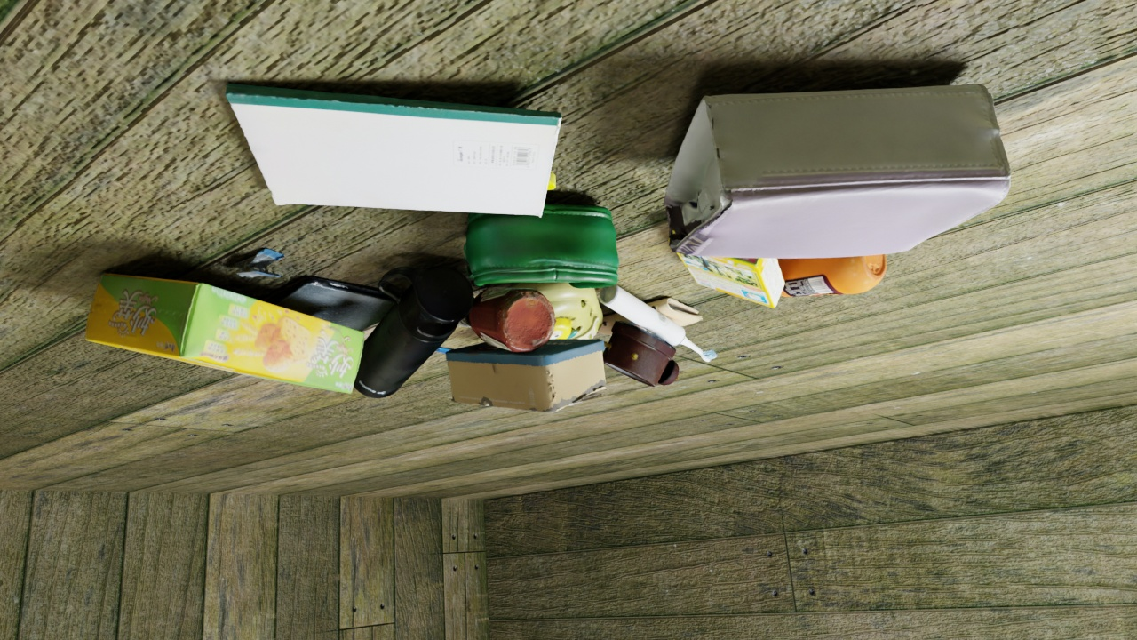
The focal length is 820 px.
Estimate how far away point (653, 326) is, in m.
0.966
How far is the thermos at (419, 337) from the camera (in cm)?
88.0
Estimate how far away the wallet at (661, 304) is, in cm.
103.0
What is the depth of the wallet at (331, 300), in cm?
89.0
